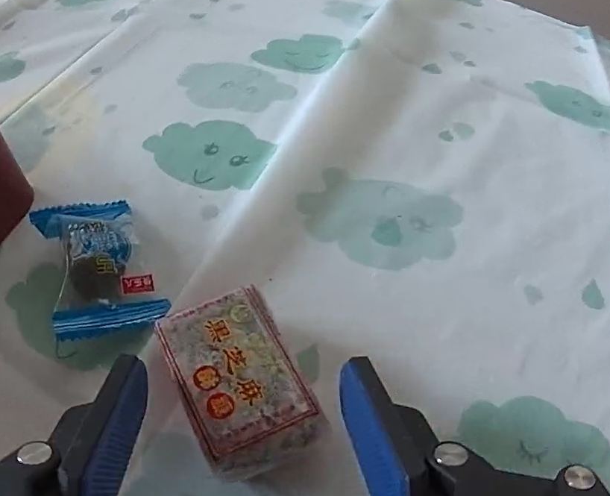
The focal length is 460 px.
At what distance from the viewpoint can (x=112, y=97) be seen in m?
0.233

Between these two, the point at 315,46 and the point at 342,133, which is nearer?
the point at 342,133

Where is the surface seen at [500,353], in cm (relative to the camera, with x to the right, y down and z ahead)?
(7.0, 3.7, 14.9)

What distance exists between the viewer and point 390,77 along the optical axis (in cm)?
24.1

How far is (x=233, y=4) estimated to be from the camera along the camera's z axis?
0.996 feet

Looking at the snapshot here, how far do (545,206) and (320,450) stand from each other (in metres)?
0.145

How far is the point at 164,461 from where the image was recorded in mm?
124

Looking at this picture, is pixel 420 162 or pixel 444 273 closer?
pixel 444 273

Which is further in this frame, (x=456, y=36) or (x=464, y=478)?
(x=456, y=36)

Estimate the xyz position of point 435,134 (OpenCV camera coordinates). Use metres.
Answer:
(0.066, -0.055, 0.215)

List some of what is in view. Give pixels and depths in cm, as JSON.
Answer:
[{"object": "box", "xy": [241, 391], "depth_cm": 11.6}]

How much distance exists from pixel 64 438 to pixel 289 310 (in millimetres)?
94

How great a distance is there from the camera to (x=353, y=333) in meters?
0.153

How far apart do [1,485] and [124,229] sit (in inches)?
4.44

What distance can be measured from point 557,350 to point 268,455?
0.110m

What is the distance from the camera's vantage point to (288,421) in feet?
0.369

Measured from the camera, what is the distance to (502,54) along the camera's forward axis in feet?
0.886

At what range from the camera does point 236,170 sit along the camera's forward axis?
0.648 feet
